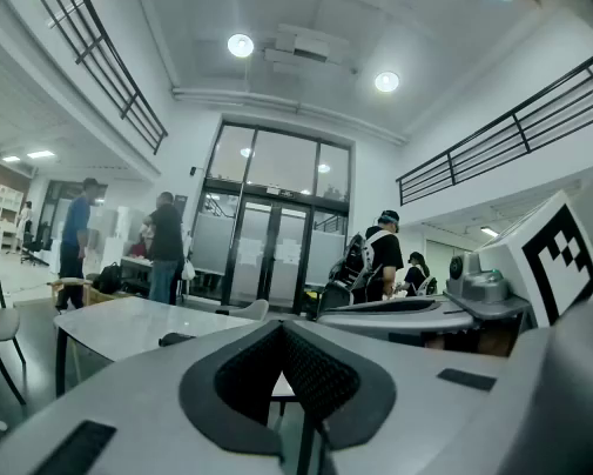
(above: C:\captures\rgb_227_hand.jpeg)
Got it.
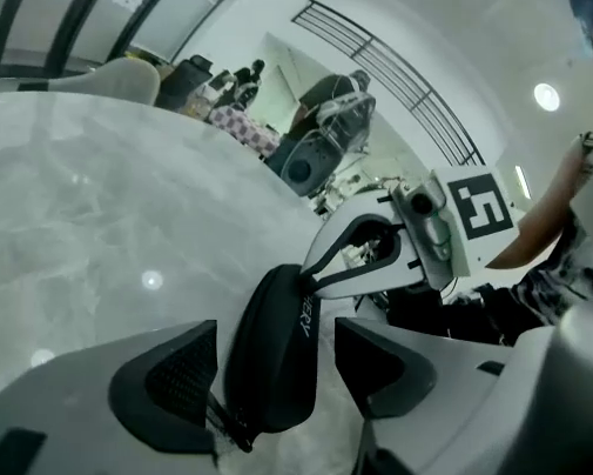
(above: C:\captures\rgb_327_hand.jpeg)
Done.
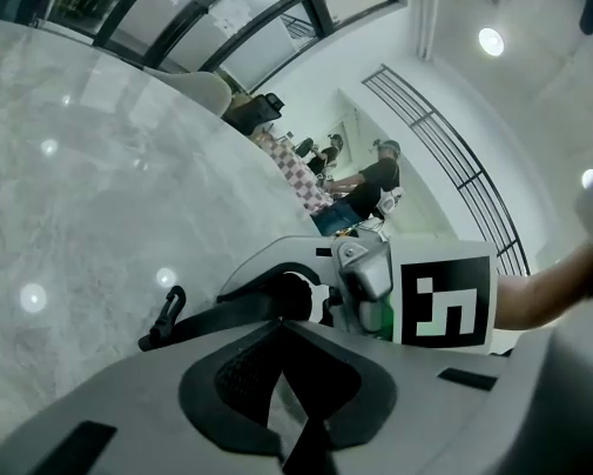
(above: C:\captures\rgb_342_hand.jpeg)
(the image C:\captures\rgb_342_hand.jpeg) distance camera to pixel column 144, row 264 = 0.4 feet
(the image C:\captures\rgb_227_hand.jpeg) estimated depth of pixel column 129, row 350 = 1.3 feet
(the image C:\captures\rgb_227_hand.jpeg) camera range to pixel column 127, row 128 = 5.8 feet
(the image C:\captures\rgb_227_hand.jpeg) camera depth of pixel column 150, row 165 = 8.7 feet
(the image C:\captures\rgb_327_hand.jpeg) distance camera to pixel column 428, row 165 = 9.2 feet
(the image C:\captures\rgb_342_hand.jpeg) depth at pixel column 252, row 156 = 1.7 feet
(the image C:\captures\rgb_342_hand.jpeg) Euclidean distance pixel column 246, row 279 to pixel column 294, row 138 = 14.4 feet
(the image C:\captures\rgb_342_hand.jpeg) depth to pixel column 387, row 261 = 0.3 feet
